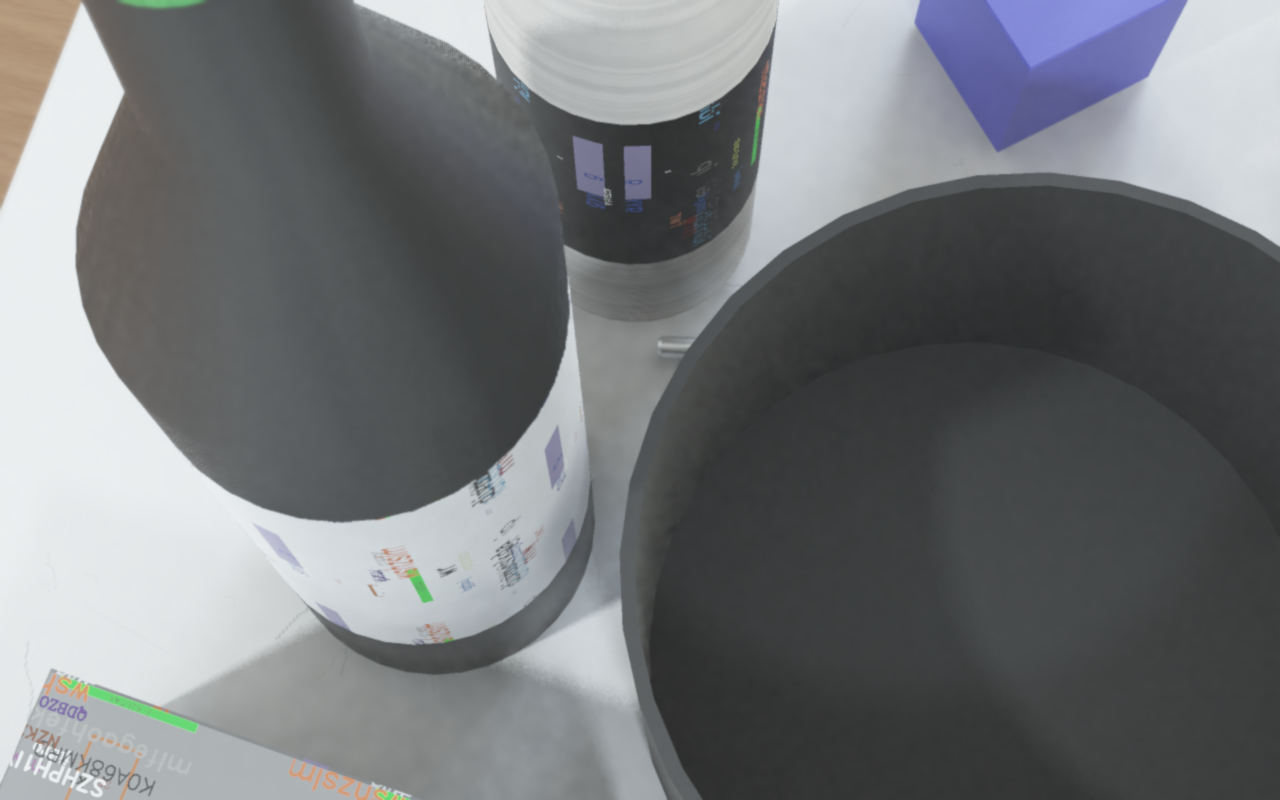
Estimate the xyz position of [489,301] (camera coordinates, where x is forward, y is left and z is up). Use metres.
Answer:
(0.292, 0.022, 0.015)

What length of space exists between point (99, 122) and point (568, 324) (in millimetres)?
228

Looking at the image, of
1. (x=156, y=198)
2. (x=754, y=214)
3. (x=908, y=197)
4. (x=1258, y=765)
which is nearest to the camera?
(x=156, y=198)

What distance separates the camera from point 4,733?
0.471 meters

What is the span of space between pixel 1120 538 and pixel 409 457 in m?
0.233

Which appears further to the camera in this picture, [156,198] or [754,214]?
[754,214]

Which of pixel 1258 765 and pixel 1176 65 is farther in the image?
pixel 1176 65

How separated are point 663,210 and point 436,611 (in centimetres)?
10.2

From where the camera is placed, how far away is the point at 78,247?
0.304 metres

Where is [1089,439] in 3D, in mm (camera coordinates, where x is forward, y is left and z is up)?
(487, -111, -10)

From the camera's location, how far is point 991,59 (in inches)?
19.22

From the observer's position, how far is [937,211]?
415 millimetres

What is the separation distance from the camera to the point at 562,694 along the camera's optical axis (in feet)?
1.550

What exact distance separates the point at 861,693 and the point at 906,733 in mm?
14

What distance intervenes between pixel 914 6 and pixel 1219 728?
20.3 centimetres

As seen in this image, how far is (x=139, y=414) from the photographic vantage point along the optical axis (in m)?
0.495

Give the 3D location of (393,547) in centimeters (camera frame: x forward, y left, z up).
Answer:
(35.0, 4.4, -2.6)

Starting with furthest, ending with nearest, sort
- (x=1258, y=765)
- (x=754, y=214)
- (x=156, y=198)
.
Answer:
1. (x=754, y=214)
2. (x=1258, y=765)
3. (x=156, y=198)

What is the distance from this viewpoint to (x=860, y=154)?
1.689ft

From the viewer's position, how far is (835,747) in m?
0.464

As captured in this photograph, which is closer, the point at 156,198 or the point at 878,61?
the point at 156,198

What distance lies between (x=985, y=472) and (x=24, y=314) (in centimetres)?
24.6

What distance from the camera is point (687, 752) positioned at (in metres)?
0.464
